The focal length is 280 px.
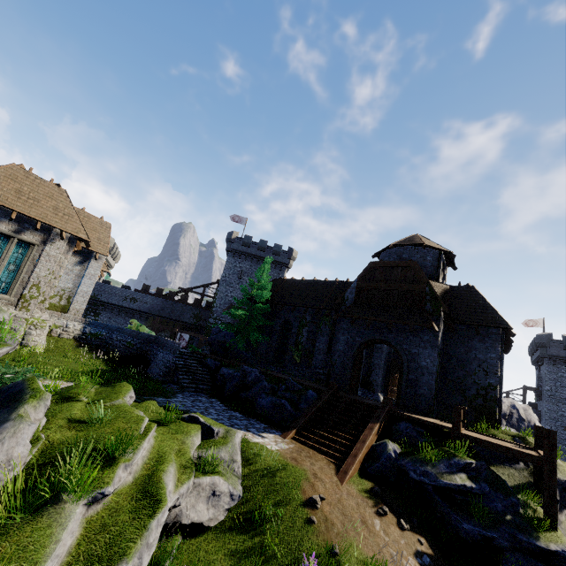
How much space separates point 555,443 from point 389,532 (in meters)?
7.26

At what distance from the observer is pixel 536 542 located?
360 inches

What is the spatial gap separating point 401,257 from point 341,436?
48.5ft

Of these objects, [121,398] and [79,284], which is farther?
[79,284]

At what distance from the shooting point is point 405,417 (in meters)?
14.9

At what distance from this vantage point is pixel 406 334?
1712 centimetres

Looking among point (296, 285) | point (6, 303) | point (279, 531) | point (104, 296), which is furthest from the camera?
point (104, 296)

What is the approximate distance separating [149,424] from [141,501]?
2.28 metres

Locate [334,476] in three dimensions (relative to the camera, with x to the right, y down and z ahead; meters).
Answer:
(1.86, 6.93, 10.16)

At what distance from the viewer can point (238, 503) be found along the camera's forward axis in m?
8.05

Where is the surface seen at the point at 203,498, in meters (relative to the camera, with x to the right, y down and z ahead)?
(-2.12, 5.78, 7.59)

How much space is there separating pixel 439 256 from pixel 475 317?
578 cm

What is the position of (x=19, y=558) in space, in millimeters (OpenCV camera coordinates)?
(-3868, 4050, 4160)

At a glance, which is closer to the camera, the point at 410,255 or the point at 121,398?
the point at 121,398

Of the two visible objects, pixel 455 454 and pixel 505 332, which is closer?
pixel 455 454

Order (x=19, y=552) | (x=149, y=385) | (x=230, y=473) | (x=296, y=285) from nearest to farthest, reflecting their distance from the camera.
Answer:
(x=19, y=552)
(x=230, y=473)
(x=149, y=385)
(x=296, y=285)

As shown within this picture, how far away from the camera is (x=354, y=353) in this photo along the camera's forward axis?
18359 millimetres

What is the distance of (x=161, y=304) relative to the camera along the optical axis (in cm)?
4362

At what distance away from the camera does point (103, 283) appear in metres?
42.1

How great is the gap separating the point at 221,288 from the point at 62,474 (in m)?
39.7

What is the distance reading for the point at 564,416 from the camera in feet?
119

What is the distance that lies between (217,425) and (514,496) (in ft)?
37.1

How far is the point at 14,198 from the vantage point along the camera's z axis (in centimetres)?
1722
